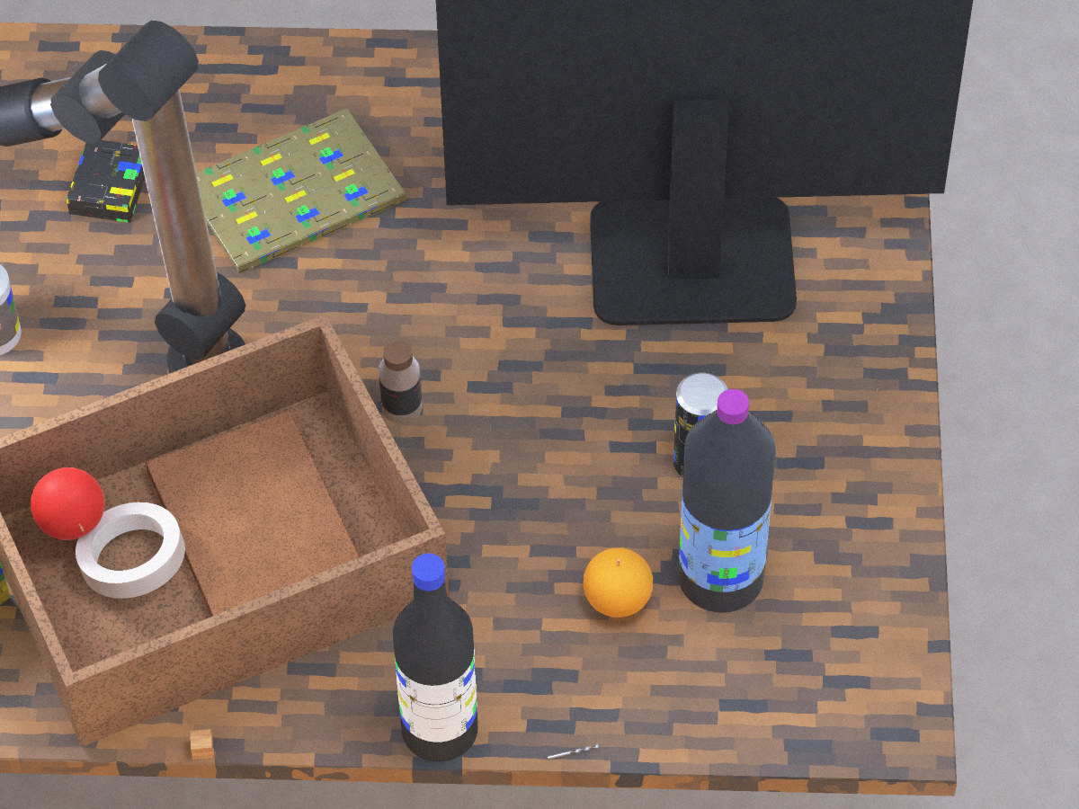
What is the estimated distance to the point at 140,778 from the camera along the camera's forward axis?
4214 millimetres

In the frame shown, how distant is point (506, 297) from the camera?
348.7 centimetres

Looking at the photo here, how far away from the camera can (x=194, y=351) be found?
3.332m

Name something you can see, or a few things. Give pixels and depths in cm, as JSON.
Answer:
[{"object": "bottle", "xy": [435, 668], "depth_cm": 301.1}]

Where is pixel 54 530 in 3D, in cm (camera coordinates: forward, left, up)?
(323.4, 48.9, -12.7)

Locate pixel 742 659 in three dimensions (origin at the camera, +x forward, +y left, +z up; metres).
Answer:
(3.224, -0.204, -0.256)

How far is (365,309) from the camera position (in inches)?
136.98

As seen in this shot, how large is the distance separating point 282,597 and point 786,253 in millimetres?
733

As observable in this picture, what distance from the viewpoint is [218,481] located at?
332.4 cm

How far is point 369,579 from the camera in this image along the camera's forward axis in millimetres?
3173

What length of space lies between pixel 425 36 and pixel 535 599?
0.772 meters

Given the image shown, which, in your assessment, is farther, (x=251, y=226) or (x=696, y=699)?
(x=251, y=226)

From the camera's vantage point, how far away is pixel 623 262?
11.483ft

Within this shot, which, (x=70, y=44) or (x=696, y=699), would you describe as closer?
(x=696, y=699)

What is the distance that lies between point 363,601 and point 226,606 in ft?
0.477

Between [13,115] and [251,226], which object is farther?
[251,226]

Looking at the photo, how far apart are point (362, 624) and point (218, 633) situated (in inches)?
6.81

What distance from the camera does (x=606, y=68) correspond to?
323.8 cm
